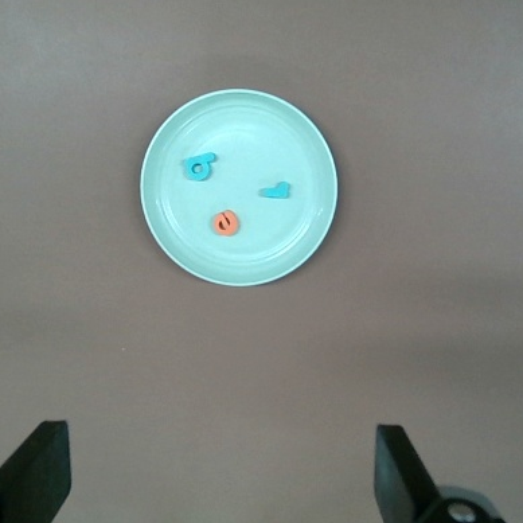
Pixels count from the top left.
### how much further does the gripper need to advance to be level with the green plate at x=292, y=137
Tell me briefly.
I'd say 38.3 centimeters.

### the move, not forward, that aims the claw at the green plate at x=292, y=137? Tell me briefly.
The move is 4.6 centimeters right and 12.7 centimeters up.

